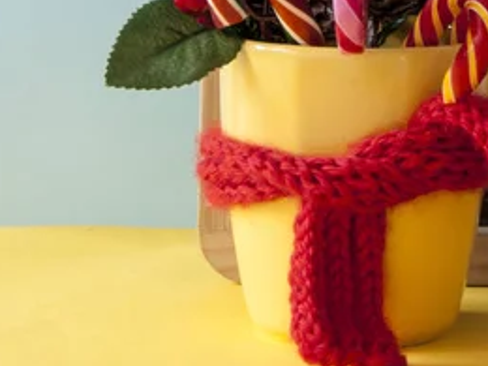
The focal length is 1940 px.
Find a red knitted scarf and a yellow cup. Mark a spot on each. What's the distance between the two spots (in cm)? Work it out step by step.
Red knitted scarf: at (389, 183), depth ~ 62.7 cm
Yellow cup: at (329, 128), depth ~ 63.5 cm
Gap across the image ~ 2.6 cm
Depth gap = 63.5 - 62.7 = 0.8 cm
Straight-line distance = sqrt(gap across the image**2 + depth gap**2) = sqrt(2.6**2 + 0.8**2) = 2.7 cm
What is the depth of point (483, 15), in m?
0.629
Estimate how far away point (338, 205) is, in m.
0.626
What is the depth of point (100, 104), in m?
0.827
